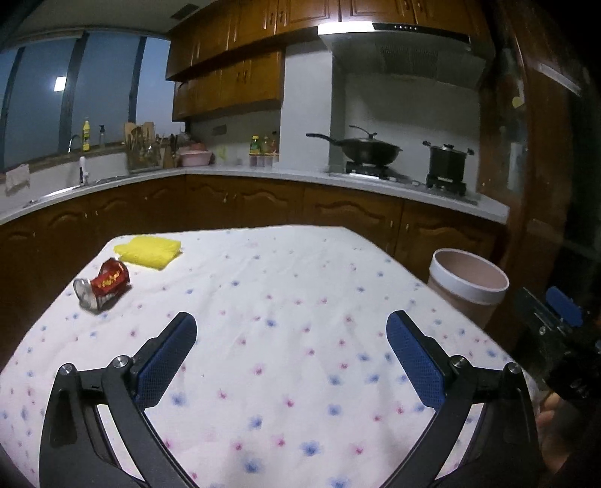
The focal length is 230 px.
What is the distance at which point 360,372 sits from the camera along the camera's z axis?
0.673ft

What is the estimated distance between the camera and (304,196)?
1.070 meters

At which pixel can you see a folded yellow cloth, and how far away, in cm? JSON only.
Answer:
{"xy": [148, 249], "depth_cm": 41.7}

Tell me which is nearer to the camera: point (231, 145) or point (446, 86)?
point (446, 86)

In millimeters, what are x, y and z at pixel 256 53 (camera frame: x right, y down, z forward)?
(-226, -1317, 1162)

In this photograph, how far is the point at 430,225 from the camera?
817 mm

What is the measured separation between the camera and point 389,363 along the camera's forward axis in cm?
21.2

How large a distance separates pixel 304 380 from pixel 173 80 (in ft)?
7.824

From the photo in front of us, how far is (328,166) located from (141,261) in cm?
112.9

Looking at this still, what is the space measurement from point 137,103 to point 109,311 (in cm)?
211.5

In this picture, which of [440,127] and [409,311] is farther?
[440,127]

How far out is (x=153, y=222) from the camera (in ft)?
4.218

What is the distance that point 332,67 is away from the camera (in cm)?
103.7

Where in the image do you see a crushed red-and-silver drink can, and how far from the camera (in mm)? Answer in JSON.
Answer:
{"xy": [101, 285], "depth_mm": 263}

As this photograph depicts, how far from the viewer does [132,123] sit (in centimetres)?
129.2

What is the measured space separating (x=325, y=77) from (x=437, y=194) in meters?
0.908

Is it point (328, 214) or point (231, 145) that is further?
point (231, 145)

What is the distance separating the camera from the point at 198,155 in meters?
1.808

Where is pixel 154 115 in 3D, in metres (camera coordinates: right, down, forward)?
(-1.238, -1.203, 1.612)
